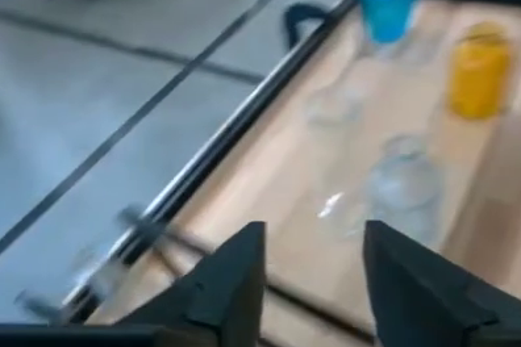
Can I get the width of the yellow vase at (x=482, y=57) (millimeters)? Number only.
58

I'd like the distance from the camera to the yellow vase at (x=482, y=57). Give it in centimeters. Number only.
43.7

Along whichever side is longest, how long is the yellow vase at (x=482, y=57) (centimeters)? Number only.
10.3

